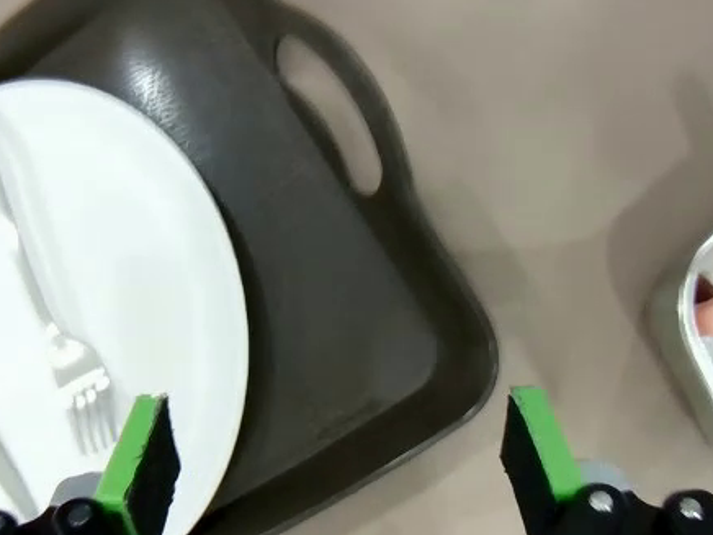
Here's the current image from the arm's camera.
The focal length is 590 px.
[request] Where along the depth axis is the surface at x=100, y=349, counting from the camera, in cm? A rough figure will do.
[reply] around 26 cm
[request] Need depth of the surface at x=484, y=210 from the camera. Measure in cm. A rough figure will do.
[reply] around 27 cm
[request] I'd like the distance from the camera to the surface at x=506, y=354. Measure in cm. A rough figure will do.
[reply] around 26 cm
[request] How far away from the viewer does the surface at x=157, y=463 sit, in cm? A rough figure will do.
[reply] around 12 cm
[request] Say the depth of the surface at x=223, y=450. Measure in cm. A rough figure will do.
[reply] around 24 cm
[request] What's the z-distance of the surface at x=587, y=108 from the camera, in cm? A rough figure will do.
[reply] around 27 cm
[request] Need depth of the surface at x=465, y=373 from the camera. Measure in cm. A rough figure will do.
[reply] around 25 cm
[request] Measure the straight-line distance from the surface at x=157, y=463 to the surface at x=506, y=354. Measure in cm. A rough figure will do.
[reply] around 18 cm
